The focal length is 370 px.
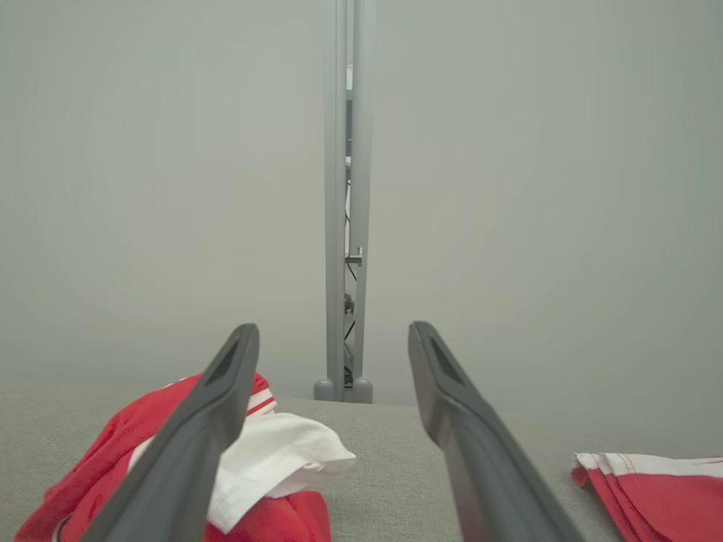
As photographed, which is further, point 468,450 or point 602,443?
point 602,443

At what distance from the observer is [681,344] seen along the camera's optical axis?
68.4 centimetres

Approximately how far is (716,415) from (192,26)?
114.1cm

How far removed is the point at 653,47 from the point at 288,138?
553 mm

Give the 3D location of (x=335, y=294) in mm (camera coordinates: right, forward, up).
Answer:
(-47, 673, -43)

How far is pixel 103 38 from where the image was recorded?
0.567m

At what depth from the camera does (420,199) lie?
639 mm

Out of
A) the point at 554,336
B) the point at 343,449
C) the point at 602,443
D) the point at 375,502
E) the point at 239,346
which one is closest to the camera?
the point at 239,346

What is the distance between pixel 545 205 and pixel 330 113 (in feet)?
1.229

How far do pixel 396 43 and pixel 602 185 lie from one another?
0.389 m

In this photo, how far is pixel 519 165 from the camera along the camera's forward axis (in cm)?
62.2

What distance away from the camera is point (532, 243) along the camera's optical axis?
2.132ft

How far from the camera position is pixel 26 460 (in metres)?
0.284

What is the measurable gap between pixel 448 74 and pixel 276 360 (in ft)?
1.831

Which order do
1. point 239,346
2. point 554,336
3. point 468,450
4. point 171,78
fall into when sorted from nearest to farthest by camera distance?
point 468,450 < point 239,346 < point 171,78 < point 554,336

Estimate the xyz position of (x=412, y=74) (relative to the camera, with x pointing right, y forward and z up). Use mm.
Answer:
(76, 597, 297)

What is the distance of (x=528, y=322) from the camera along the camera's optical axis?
0.682 m

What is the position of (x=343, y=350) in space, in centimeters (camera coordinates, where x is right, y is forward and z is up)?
(-3.4, 70.4, -15.2)

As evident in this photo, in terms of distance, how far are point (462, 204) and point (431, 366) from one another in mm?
586

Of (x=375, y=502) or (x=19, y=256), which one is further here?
(x=19, y=256)

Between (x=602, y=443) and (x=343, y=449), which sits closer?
(x=343, y=449)

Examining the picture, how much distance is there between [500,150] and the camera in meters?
0.618

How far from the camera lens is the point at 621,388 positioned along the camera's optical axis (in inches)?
27.80
